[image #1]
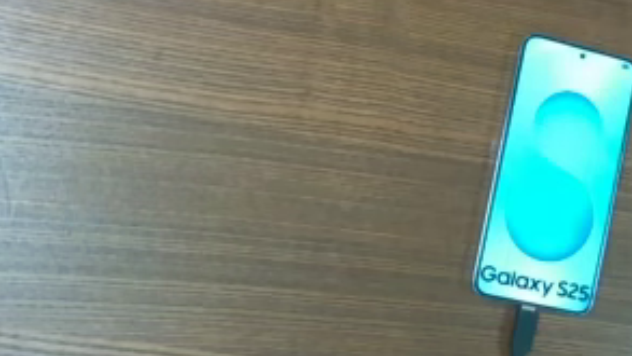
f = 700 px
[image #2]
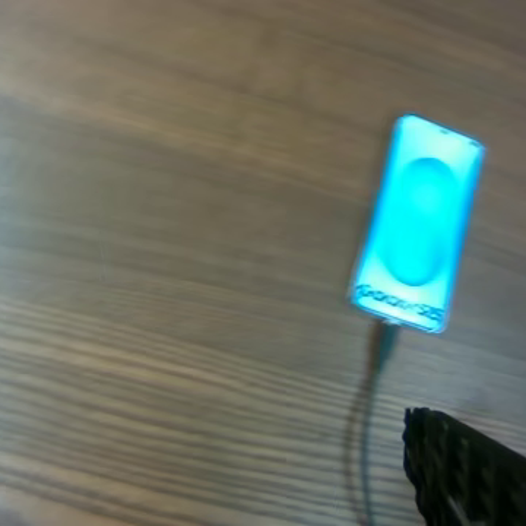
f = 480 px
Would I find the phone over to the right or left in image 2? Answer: right
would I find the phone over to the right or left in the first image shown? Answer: right
